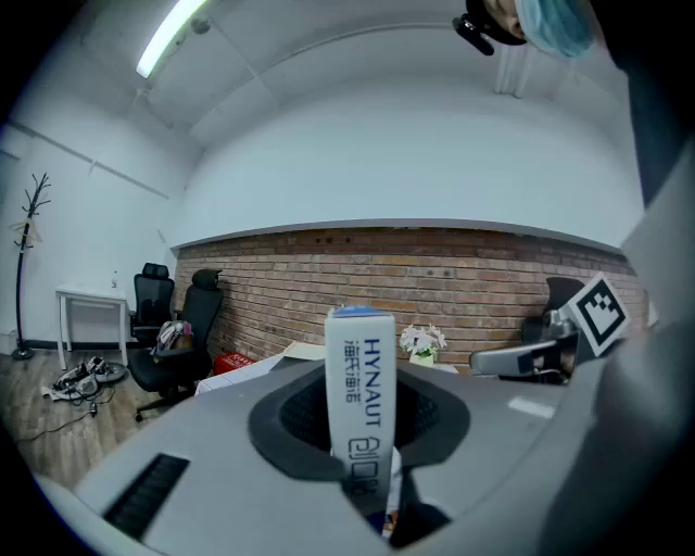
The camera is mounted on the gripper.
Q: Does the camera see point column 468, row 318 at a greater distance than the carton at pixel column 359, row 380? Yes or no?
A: Yes
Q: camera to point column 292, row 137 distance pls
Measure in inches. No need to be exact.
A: I'd estimate 41 in.
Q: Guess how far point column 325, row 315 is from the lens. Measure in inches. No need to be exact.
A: The depth is 36 in.
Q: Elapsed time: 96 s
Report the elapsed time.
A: The elapsed time is 96 seconds.
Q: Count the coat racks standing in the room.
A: There is one coat rack.
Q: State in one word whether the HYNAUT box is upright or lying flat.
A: Upright
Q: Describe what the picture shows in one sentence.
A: A fisheye view from a gripper shows a white HYNAUT box held upright in front of the camera, in a room with a brick and white wall, black office chairs, a coat rack and white flowers.
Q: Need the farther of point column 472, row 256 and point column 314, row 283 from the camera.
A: point column 314, row 283
